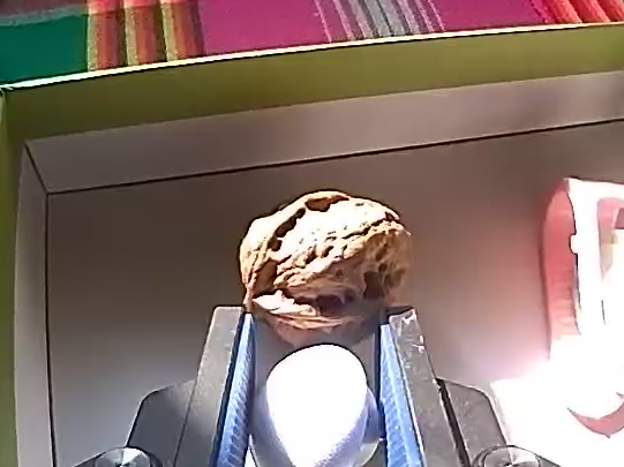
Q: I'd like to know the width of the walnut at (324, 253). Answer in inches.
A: 1.2 inches
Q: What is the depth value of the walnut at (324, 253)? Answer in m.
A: 0.116 metres
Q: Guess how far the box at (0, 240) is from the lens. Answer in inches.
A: 4.3 inches
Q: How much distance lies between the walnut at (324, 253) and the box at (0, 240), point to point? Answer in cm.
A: 5.5 centimetres
